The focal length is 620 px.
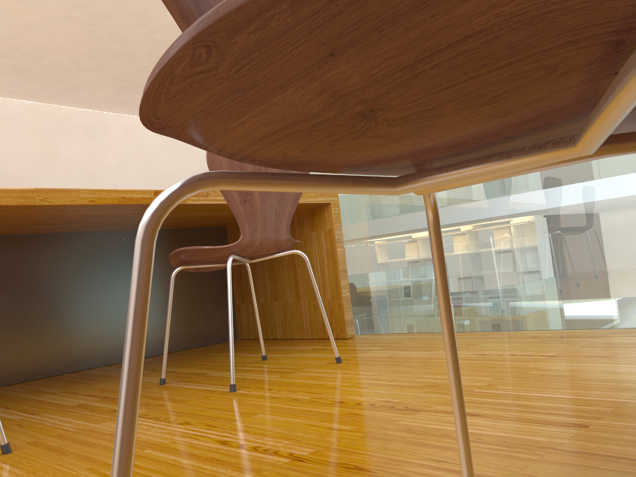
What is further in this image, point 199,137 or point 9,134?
point 9,134

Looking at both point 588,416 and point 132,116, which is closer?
point 588,416

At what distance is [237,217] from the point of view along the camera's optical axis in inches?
68.4

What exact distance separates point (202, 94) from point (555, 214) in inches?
77.8

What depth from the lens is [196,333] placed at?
2853mm

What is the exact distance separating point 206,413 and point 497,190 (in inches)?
52.2

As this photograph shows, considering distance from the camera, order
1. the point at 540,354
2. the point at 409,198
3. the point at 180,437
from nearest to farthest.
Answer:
the point at 180,437
the point at 540,354
the point at 409,198

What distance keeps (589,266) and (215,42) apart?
1.99 m

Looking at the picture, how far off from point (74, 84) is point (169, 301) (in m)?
6.58

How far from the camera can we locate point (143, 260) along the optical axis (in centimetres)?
36

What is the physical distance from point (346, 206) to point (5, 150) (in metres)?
6.53

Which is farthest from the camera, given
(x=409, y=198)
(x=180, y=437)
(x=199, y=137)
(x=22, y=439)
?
(x=409, y=198)

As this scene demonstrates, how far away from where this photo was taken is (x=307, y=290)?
2656 millimetres

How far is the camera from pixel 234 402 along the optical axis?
1476mm

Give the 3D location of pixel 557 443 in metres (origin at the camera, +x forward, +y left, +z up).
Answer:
(0.91, -0.35, -0.30)

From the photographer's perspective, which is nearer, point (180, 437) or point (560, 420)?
point (560, 420)

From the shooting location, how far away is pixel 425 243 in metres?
2.39

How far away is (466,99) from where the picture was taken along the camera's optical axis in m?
0.27

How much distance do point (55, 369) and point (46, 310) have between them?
0.76ft

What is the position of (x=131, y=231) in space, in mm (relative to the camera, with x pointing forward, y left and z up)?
(2684, 813, 29)

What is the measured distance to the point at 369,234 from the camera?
2561 millimetres

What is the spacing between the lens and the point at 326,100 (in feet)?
0.86

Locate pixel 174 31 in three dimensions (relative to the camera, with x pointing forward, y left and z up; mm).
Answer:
(6569, 1526, 2202)
